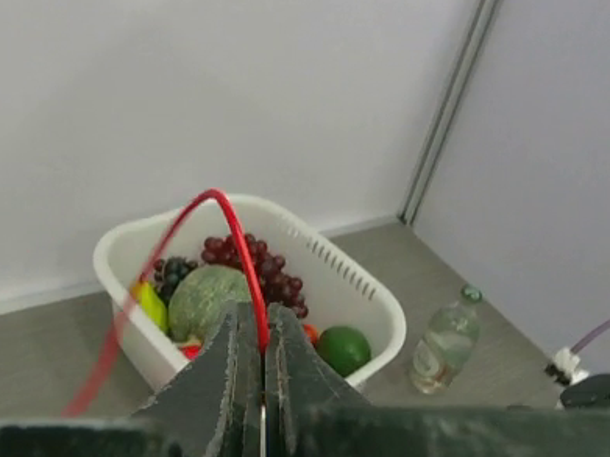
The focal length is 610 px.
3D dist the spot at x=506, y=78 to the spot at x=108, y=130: 617 millimetres
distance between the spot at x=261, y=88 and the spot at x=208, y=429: 818 millimetres
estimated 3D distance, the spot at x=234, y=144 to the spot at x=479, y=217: 456 millimetres
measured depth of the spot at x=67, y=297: 839 millimetres
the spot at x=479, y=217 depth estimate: 1076 millimetres
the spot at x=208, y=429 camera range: 73 millimetres
